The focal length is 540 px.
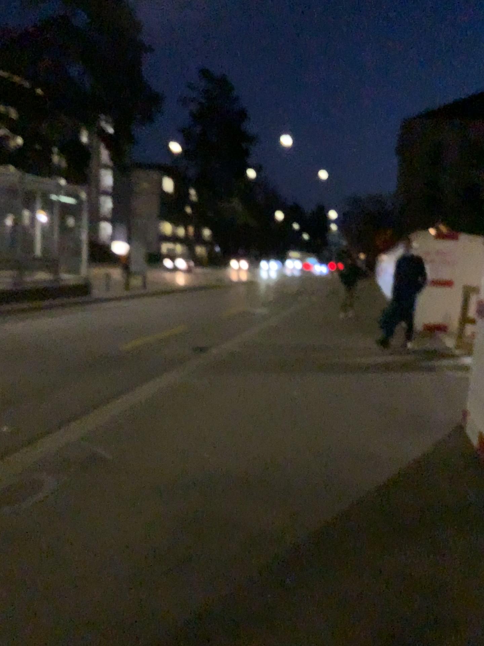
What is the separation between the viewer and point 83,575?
2248 mm

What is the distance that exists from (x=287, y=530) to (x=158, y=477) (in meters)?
0.94

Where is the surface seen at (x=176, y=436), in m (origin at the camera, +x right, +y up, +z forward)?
(-0.48, -0.90, 4.07)

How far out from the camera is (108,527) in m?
2.65

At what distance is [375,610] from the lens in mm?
2117

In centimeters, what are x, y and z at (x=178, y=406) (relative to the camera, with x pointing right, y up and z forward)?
(-56, -82, 493)

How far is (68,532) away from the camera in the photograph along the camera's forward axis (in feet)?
8.49

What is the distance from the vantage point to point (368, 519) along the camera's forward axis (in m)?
2.88

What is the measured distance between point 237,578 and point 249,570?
0.08 meters

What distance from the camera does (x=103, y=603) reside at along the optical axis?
6.81ft

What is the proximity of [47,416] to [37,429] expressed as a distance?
37cm

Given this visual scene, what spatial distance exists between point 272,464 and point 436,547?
4.07 feet

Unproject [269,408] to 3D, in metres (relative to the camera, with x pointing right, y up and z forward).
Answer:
(0.26, -0.85, 4.98)

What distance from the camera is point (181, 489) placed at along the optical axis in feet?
10.3

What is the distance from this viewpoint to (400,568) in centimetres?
242

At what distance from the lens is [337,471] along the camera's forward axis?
139 inches

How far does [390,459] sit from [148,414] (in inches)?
80.1
